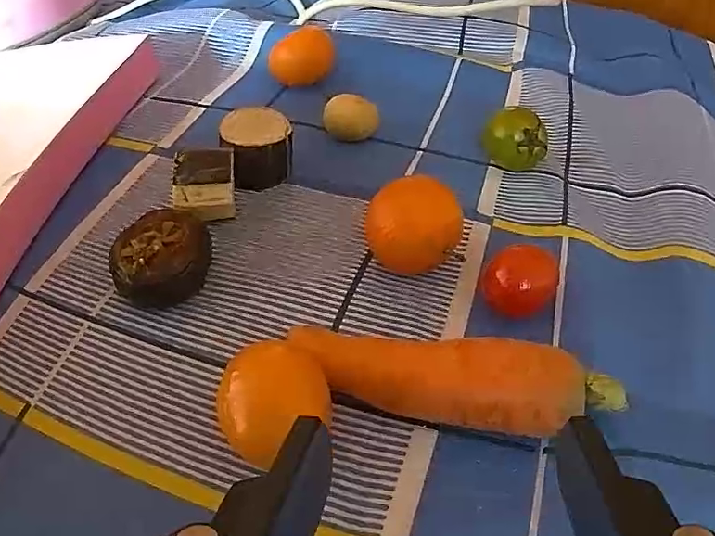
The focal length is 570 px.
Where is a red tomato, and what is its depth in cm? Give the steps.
Position in the image: (521, 281)
Edge pixels: (479, 281), (558, 281)
Span in pixels = 558 − 479 = 79 px
Real span ≈ 2.9 cm
Depth = focal length × real span / span in pixels = 570 × 2.9 / 79 = 20.9 cm
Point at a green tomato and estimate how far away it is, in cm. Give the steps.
Position in the image: (514, 137)
Edge pixels: (480, 139), (548, 139)
Span in pixels = 548 − 480 = 68 px
Real span ≈ 3.4 cm
Depth = focal length × real span / span in pixels = 570 × 3.4 / 68 = 28.5 cm
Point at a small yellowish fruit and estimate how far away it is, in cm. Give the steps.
Position in the image: (351, 117)
Edge pixels: (322, 118), (379, 118)
Span in pixels = 379 − 322 = 57 px
Real span ≈ 3.0 cm
Depth = focal length × real span / span in pixels = 570 × 3.0 / 57 = 30.0 cm
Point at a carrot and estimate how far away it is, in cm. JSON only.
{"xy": [456, 383], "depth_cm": 16.9}
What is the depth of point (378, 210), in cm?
21.5
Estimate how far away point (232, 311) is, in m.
0.204
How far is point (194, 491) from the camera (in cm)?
15.2
